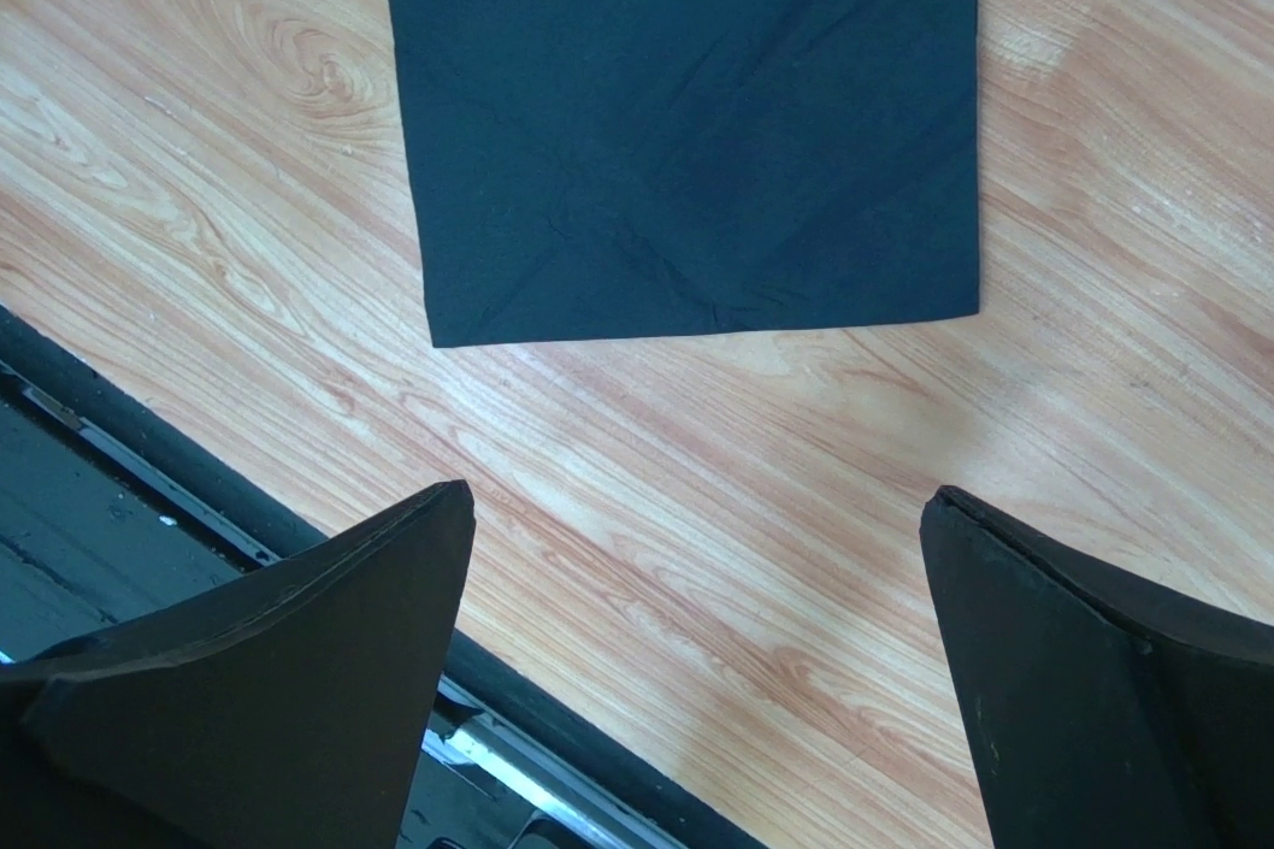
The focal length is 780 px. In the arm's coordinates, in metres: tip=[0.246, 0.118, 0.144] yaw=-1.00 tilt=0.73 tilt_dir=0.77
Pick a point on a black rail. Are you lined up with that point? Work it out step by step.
Black rail: pixel (153, 470)
Where the gripper would land if lowered straight down: (762, 400)
Error right in the image ≈ -0.272 m
Error up in the image ≈ -0.039 m
Image right, in the arm's axes = (cos(yaw), sin(yaw)) = (cos(-1.00), sin(-1.00)) = (0.540, -0.841)
Image up, in the arm's axes = (-sin(yaw), cos(yaw)) = (0.841, 0.540)
Move = error right * image right + error up * image up = -0.272 * (0.540, -0.841) + (-0.039) * (0.841, 0.540) = (-0.180, 0.208) m
Target = tip + move = (0.246, 0.118) + (-0.180, 0.208) = (0.066, 0.326) m
Distance to move = sqrt((-0.180)^2 + 0.208^2) = 0.275 m
Lined up (within 0.02 m)? 0.275 >= 0.02, so no
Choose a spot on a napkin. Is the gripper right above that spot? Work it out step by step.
Napkin: pixel (686, 145)
Where the gripper would land if lowered straight down: (762, 400)
Error right in the image ≈ -0.026 m
Error up in the image ≈ 0.088 m
Image right, in the arm's axes = (cos(yaw), sin(yaw)) = (cos(-1.00), sin(-1.00)) = (0.540, -0.841)
Image up, in the arm's axes = (-sin(yaw), cos(yaw)) = (0.841, 0.540)
Move = error right * image right + error up * image up = -0.026 * (0.540, -0.841) + 0.088 * (0.841, 0.540) = (0.060, 0.069) m
Target = tip + move = (0.246, 0.118) + (0.060, 0.069) = (0.306, 0.187) m
Distance to move = sqrt(0.060^2 + 0.069^2) = 0.091 m
Lined up (within 0.02 m)? 0.091 >= 0.02, so no
